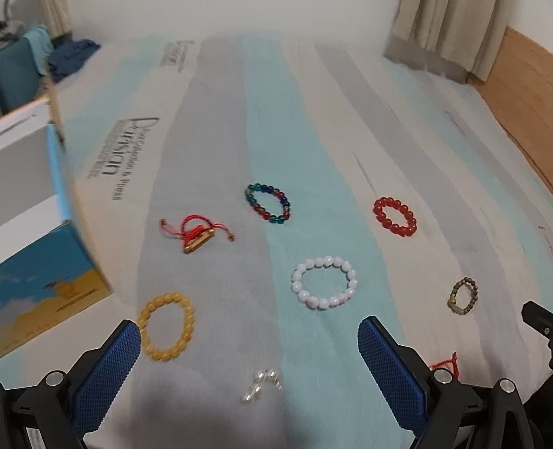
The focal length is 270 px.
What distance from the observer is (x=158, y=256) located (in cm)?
28.1

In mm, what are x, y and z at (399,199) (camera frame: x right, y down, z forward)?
(208, -46, 421)

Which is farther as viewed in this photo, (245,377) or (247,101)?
(247,101)

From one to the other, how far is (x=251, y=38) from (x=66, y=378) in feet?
3.868

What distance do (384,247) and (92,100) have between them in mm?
769

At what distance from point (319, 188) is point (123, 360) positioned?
1.185 ft

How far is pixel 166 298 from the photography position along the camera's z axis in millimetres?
247

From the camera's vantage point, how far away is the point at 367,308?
28.5 cm

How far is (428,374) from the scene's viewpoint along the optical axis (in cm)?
6.5

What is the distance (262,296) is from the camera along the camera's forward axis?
10.79 inches

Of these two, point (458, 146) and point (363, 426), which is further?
point (458, 146)

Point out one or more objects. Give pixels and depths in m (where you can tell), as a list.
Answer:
- wooden headboard (548, 116)
- white bead bracelet (324, 282)
- red cord bracelet (197, 234)
- striped bed sheet (339, 116): 0.602 m
- yellow bead bracelet (166, 326)

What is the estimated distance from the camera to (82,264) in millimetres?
190

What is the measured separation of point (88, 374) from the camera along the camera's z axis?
5.7 centimetres

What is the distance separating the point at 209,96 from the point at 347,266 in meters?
0.512

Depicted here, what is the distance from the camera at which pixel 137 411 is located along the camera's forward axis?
173mm

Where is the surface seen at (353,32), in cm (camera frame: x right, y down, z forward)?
(37.7, -88.7, 96.5)
